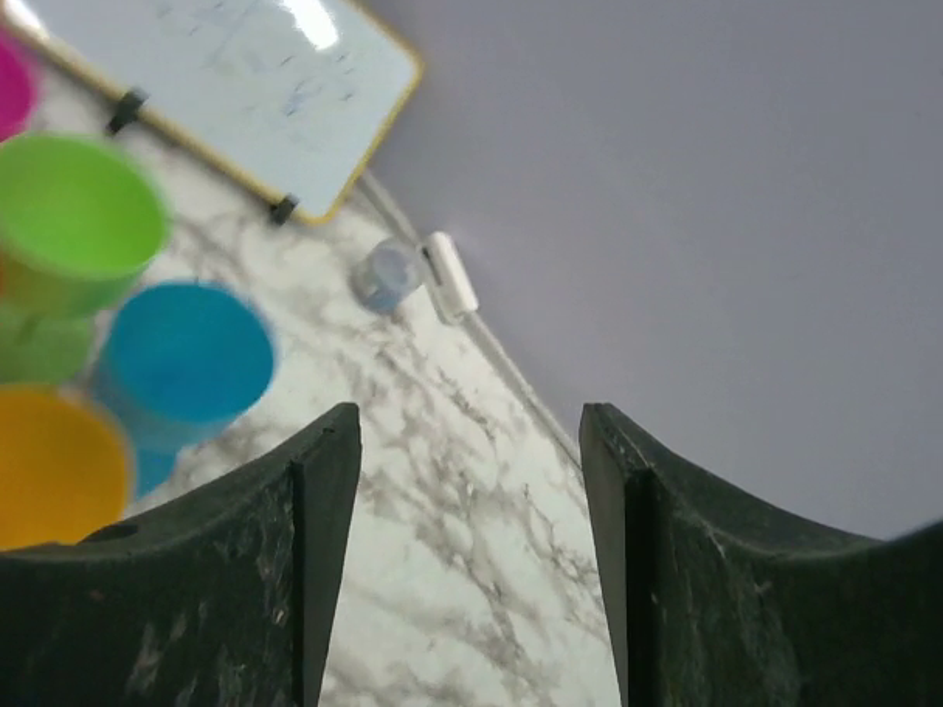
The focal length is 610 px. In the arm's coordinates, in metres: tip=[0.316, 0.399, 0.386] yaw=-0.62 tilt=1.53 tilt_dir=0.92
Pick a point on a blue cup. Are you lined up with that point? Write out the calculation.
Blue cup: at (188, 357)
Where the gripper would land if lowered vertically: (114, 640)
Gap right in the image ≈ -0.029 m (measured in the arm's xy plane; from this camera angle, the point appears right of the landing spot)
Gap up in the image ≈ 0.139 m
Image right, in the arm's axes = (cos(yaw), sin(yaw)) = (cos(-0.62), sin(-0.62)) = (0.814, -0.581)
Image up, in the arm's axes = (-sin(yaw), cos(yaw)) = (0.581, 0.814)
Move = gap right × image right + gap up × image up = -0.029 × (0.814, -0.581) + 0.139 × (0.581, 0.814) = (0.057, 0.130) m
New position = tip + move = (0.316, 0.399) + (0.057, 0.130) = (0.373, 0.529) m
Length of the move = √(0.057² + 0.130²) = 0.142 m
Lined up (within 0.02 m)? 0.142 ≥ 0.02, so no
